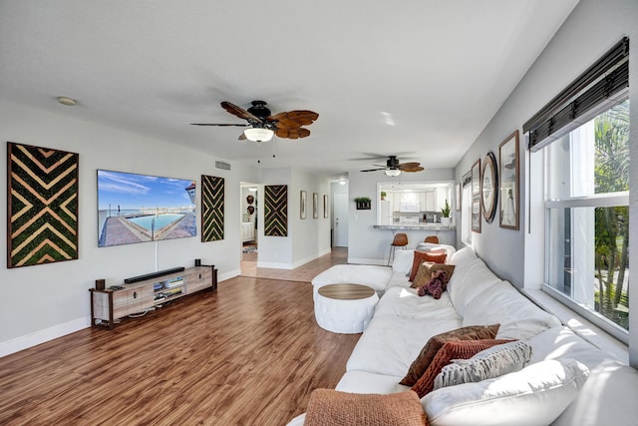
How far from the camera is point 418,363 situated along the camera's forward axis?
1474mm

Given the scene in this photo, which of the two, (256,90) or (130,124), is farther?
(130,124)

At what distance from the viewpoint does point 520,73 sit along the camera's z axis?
2340 millimetres

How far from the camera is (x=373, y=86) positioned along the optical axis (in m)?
2.64

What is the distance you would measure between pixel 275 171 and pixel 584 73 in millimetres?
6349

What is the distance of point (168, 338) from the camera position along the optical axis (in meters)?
3.34

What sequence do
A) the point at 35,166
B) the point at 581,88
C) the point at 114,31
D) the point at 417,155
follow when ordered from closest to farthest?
1. the point at 581,88
2. the point at 114,31
3. the point at 35,166
4. the point at 417,155

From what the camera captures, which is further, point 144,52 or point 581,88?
point 144,52

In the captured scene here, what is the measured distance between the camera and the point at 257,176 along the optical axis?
7.30 meters

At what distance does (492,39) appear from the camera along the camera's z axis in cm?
190

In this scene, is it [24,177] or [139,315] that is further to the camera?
[139,315]

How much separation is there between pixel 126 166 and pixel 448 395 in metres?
4.53

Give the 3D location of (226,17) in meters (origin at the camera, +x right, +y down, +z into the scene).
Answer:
(-0.51, -1.08, 1.71)

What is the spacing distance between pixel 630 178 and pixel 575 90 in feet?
1.94

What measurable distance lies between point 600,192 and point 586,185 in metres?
0.17

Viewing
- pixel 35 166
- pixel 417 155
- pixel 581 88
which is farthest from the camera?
pixel 417 155

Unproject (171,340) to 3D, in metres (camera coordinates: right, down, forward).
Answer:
(-1.56, 1.35, 3.29)

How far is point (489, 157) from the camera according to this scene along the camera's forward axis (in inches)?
132

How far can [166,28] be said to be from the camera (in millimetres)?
1814

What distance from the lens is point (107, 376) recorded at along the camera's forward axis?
256cm

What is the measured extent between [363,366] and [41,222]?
355 centimetres

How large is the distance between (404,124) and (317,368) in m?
2.85

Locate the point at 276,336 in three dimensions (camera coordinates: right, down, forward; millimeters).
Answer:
(-463, 1352, 3383)
